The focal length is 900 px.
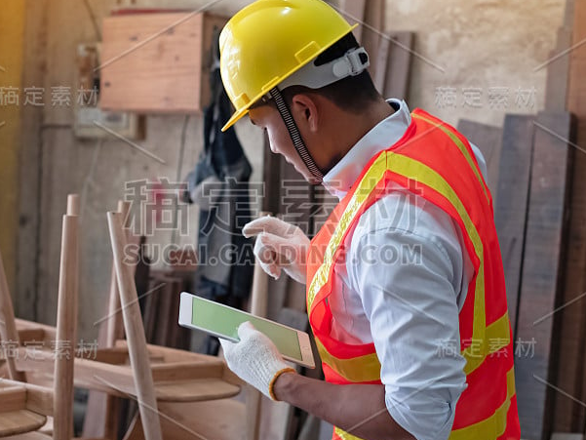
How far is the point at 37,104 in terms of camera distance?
512 cm

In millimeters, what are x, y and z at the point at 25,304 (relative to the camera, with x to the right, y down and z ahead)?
(-1562, 496, 5221)

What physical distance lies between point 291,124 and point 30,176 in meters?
3.79

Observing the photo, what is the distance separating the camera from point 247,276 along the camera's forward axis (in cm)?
409

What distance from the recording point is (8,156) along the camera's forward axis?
5119 millimetres

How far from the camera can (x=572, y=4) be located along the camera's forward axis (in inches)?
132

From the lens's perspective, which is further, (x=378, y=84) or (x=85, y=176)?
(x=85, y=176)

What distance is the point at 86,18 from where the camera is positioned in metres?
4.91

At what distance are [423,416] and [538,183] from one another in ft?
6.76

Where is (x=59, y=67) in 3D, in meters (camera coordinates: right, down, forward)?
(-1.31, -0.85, 5.02)

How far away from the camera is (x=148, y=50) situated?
14.5ft

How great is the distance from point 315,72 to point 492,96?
209 centimetres

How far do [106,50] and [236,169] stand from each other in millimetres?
1054

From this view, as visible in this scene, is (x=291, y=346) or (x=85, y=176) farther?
(x=85, y=176)

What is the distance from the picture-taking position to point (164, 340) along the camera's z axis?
428 centimetres

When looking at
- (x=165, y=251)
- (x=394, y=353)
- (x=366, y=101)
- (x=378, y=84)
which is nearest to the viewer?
(x=394, y=353)

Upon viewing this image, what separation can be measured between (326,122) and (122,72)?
3.08m

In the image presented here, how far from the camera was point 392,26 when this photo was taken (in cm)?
388

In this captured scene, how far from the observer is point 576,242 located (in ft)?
10.8

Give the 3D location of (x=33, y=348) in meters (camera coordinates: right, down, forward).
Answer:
(-0.81, 0.40, 2.79)

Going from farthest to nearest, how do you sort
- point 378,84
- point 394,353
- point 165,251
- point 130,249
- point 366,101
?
point 165,251
point 378,84
point 130,249
point 366,101
point 394,353

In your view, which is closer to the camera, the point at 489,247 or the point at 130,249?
the point at 489,247

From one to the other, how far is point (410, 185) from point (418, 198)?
0.03m
